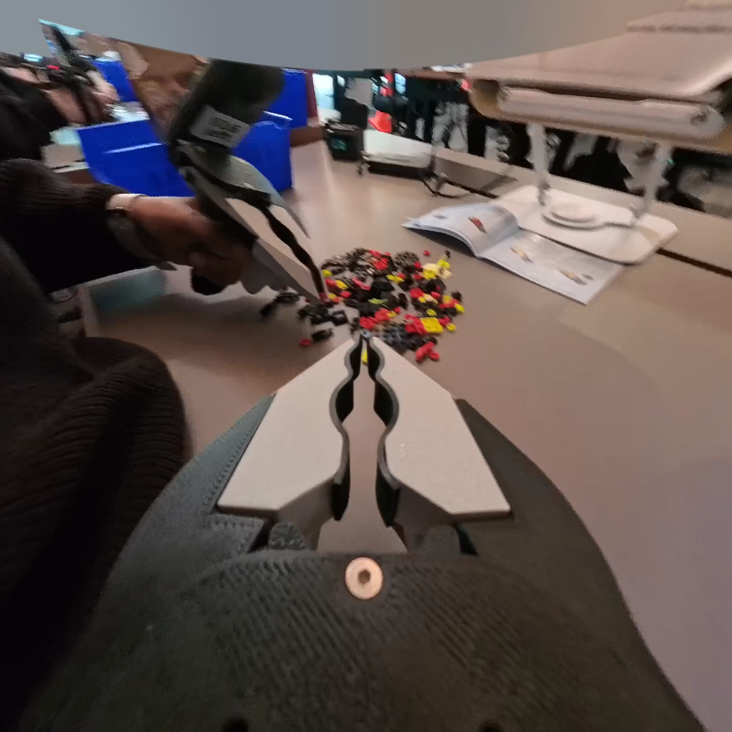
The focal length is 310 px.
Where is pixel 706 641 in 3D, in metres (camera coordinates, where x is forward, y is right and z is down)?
(0.146, 0.162, 0.131)

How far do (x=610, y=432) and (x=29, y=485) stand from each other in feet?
1.12

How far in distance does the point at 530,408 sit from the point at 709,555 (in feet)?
0.39

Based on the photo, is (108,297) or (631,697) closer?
(631,697)

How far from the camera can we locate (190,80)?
0.49 meters

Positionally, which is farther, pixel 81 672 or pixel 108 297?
pixel 108 297

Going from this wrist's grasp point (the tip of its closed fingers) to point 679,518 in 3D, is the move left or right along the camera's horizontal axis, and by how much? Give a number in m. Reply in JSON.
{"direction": "right", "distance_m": 0.187}

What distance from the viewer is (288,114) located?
77.5 cm

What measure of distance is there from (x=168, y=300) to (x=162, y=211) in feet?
0.35

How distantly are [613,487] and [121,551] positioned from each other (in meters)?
0.29

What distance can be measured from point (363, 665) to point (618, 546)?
205 mm

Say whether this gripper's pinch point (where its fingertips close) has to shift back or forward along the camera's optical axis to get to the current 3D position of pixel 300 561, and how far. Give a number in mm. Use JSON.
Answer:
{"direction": "back", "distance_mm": 101}

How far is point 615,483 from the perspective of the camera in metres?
0.20

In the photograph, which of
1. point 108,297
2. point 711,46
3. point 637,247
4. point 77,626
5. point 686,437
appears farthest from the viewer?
point 637,247

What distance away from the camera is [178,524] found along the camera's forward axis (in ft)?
0.20

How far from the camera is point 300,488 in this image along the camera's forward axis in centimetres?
6.8

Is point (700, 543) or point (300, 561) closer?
point (300, 561)

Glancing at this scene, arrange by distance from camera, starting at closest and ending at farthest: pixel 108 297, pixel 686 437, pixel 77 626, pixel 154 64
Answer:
pixel 77 626 < pixel 686 437 < pixel 108 297 < pixel 154 64

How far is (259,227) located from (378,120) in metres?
3.79

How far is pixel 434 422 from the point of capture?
86 millimetres

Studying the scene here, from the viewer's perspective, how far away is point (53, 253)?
11.81 inches

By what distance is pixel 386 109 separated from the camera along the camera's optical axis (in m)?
2.55

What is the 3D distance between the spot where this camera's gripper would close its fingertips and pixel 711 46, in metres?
0.40

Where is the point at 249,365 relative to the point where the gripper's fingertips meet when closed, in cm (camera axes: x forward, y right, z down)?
(12.5, -10.6, 1.4)

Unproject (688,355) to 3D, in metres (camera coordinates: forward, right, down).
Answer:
(0.270, 0.283, -0.010)

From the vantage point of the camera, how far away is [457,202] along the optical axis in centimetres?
51.2

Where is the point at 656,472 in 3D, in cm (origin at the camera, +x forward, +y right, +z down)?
(20.2, 19.1, 7.0)
